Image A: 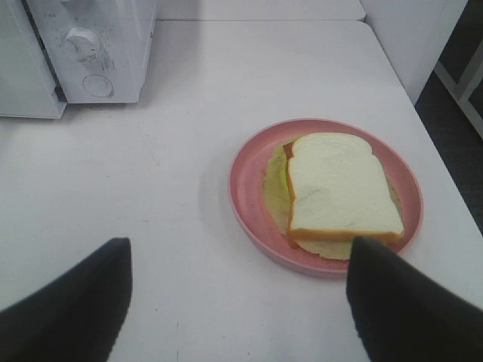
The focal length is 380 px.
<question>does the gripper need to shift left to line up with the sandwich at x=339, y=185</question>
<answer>No.</answer>
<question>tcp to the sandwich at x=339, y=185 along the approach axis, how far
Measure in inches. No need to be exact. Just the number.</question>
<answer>10</answer>
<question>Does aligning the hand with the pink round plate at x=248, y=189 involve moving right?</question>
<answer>Yes.</answer>
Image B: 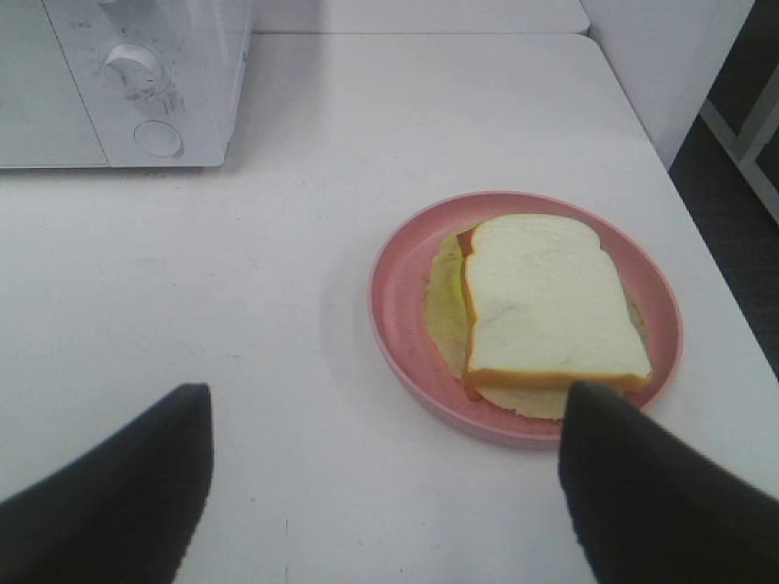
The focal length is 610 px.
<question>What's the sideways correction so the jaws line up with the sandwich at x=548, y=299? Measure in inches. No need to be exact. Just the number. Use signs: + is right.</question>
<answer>+4</answer>
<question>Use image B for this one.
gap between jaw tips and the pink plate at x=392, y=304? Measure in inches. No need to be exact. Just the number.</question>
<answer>12</answer>
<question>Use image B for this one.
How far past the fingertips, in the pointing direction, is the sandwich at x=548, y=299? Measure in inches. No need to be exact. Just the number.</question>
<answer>10</answer>
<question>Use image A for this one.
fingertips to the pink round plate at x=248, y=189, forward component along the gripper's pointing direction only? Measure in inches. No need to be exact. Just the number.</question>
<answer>12</answer>
